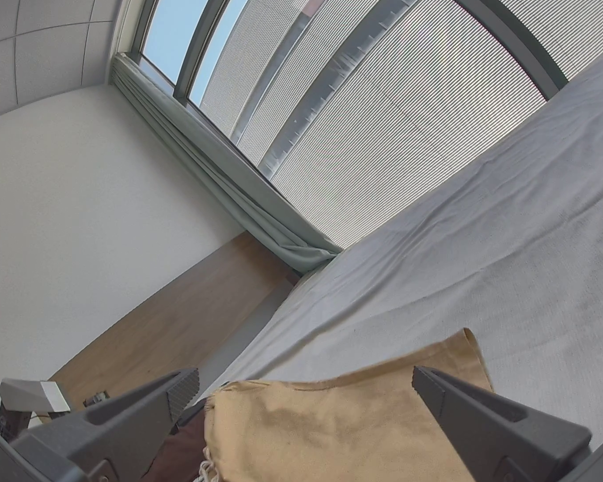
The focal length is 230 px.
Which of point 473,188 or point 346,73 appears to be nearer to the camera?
point 473,188

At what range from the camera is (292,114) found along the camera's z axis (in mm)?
1111

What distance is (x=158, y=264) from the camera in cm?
107.3

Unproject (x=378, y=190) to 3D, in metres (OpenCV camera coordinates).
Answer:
(0.372, -0.247, 1.063)

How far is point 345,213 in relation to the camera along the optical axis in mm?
1198

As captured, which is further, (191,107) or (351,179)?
(191,107)

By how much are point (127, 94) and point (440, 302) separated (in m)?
2.39

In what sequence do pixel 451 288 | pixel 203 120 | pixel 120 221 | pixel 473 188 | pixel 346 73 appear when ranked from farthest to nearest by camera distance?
pixel 203 120, pixel 120 221, pixel 346 73, pixel 473 188, pixel 451 288

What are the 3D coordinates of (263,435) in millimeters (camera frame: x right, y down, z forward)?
(-54, 268, 250)

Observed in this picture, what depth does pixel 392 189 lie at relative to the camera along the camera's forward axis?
103.2cm

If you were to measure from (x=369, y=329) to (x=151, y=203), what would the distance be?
4.550 feet

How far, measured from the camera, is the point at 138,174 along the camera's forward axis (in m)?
1.27

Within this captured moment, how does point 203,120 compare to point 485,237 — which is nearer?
point 485,237

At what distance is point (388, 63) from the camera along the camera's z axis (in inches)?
31.75

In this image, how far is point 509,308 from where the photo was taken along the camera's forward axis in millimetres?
180

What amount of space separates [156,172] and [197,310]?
98.6 cm

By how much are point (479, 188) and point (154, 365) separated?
128.2cm

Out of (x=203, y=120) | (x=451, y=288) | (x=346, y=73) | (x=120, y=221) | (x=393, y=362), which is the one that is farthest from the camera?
(x=203, y=120)

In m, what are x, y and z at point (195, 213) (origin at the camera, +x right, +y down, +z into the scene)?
(-0.667, -0.176, 1.371)

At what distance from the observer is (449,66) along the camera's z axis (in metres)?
0.70

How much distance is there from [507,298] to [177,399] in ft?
0.98

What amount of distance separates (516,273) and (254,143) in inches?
53.27

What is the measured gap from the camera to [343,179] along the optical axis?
1125 mm
